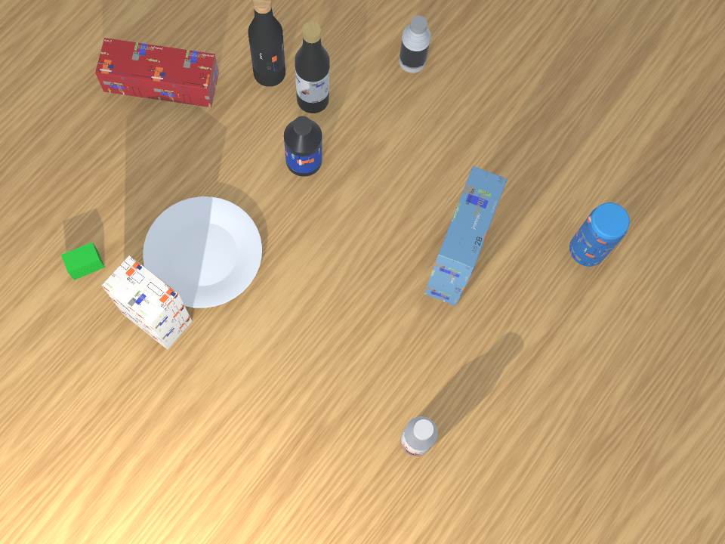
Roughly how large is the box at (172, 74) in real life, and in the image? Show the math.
Physical size ≈ 21.0 cm
Edge pixels: (98, 63), (216, 81)
Size in pixels = sqrt((216 - 98)^2 + (81 - 63)^2) = 119 px
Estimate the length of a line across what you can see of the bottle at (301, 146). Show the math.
Physical size ≈ 6.3 cm
Edge pixels: (285, 146), (322, 146)
Size in pixels = 322 - 285 = 37 px
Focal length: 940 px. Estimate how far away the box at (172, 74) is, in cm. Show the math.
Depth = focal length * physical size / size in pixels = 940 * 21.0 / 119 = 165.9 cm
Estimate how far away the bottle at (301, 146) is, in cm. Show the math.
Depth = focal length * physical size / size in pixels = 940 * 6.3 / 37 = 160.1 cm
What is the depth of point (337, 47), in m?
1.777
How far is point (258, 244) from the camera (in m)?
1.628
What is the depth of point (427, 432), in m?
1.432
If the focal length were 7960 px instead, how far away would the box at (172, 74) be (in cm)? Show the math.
Depth = focal length * physical size / size in pixels = 7960 * 21.0 / 119 = 1404.7 cm
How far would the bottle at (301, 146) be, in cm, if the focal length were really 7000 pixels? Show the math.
Depth = focal length * physical size / size in pixels = 7000 * 6.3 / 37 = 1191.9 cm
